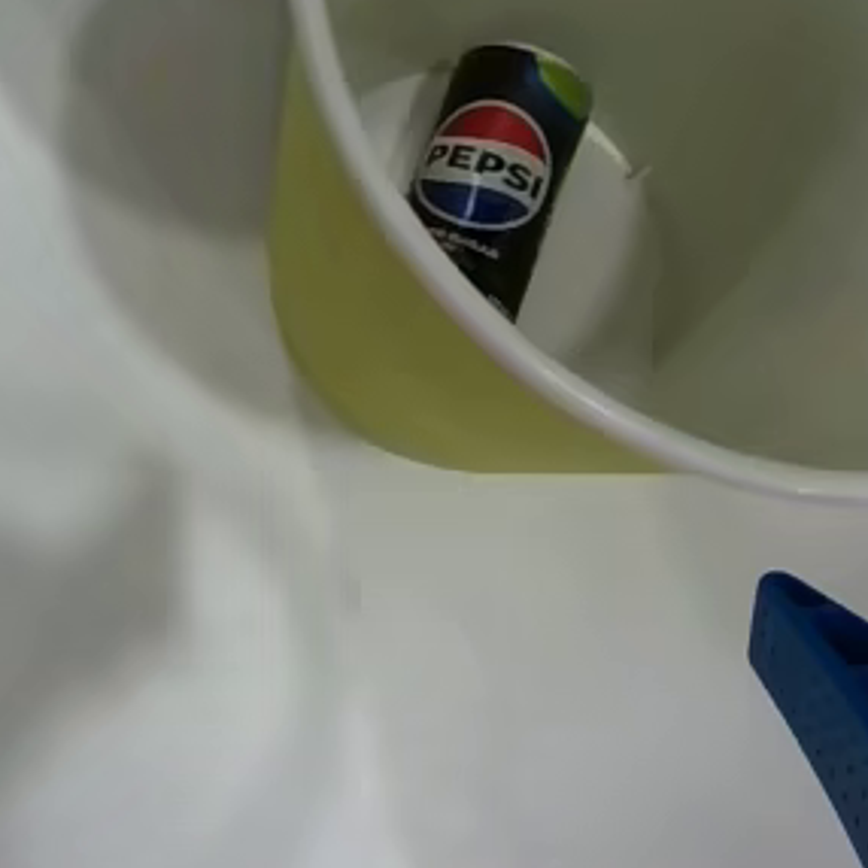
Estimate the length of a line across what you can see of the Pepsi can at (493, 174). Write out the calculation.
Actual span ~ 5.0 cm
Edges: (419, 147), (556, 197)
Span in pixels = sqrt((556 - 419)**2 + (197 - 147)**2) = 146 px
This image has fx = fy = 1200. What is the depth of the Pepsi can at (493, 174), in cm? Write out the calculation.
Depth = focal length * actual span / span in pixels = 1200 * 5.0 / 146 = 41.1 cm
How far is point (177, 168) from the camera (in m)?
0.439
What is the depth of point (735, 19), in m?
0.379
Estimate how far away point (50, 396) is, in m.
0.410
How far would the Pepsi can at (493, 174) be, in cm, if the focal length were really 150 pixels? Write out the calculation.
Depth = focal length * actual span / span in pixels = 150 * 5.0 / 146 = 5.1 cm
